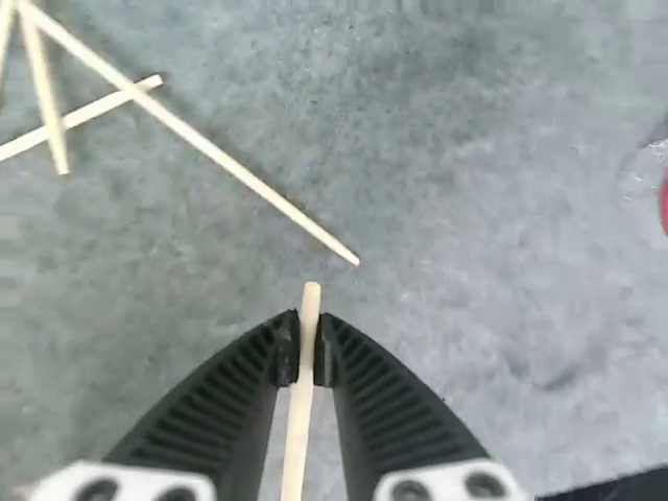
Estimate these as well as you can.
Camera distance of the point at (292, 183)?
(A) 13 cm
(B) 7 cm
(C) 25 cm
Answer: C
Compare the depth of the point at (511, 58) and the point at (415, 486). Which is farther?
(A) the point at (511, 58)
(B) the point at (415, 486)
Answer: A
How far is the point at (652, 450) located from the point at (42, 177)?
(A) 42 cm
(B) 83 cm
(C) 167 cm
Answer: A
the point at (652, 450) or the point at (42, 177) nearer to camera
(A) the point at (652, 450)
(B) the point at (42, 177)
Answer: B
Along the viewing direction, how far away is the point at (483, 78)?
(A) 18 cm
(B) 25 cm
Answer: B
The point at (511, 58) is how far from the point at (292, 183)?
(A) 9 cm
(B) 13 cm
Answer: B
